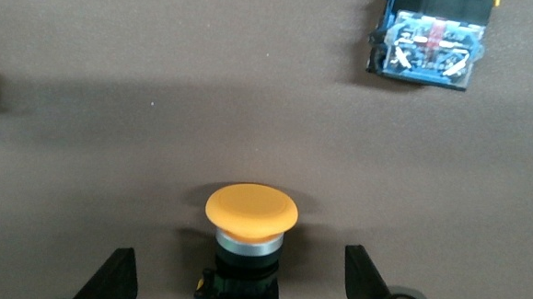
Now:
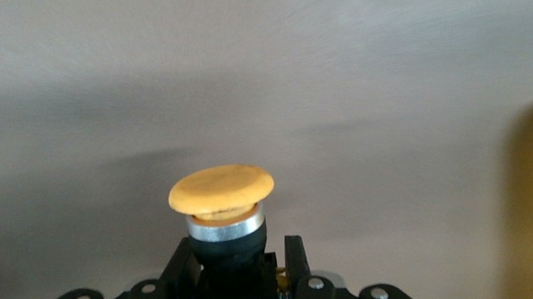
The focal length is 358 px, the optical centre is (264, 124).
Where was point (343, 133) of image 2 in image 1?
out of view
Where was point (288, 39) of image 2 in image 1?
out of view
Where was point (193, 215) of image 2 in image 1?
moved
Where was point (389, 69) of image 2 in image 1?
out of view
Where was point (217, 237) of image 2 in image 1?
moved
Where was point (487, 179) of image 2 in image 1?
out of view
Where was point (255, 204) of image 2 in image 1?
moved
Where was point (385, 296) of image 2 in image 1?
on the gripper
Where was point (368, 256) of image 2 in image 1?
out of view
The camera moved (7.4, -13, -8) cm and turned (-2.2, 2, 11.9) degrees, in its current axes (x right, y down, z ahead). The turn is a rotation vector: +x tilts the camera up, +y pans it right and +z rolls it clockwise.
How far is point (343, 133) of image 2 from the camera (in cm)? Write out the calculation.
In image 1: out of view, so can't triangulate
Depth ≈ 23.0 cm
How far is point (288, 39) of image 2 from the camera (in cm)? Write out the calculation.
In image 1: out of view, so can't triangulate
Depth ≈ 21.9 cm
